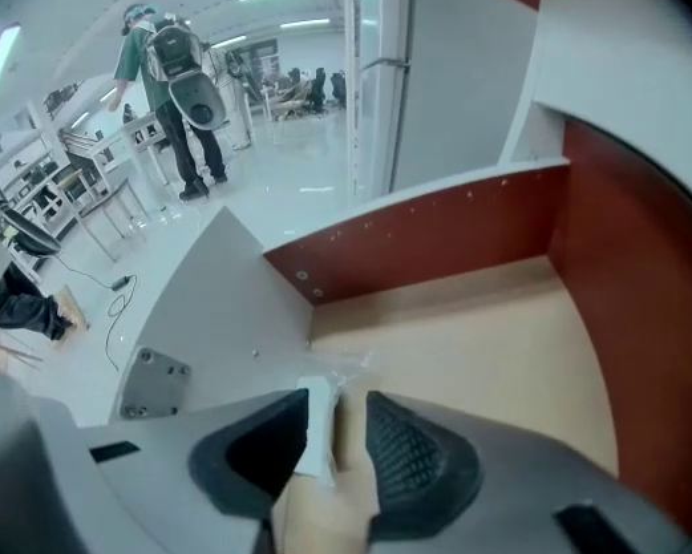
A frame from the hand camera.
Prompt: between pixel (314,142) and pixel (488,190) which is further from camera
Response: pixel (314,142)

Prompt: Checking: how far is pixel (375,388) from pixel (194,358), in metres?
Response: 0.145 m

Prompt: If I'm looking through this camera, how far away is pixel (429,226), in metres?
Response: 0.138 m

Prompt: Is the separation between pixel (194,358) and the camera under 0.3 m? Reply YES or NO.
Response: YES

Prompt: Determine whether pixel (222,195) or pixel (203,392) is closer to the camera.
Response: pixel (203,392)

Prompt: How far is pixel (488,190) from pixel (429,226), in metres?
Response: 0.047 m

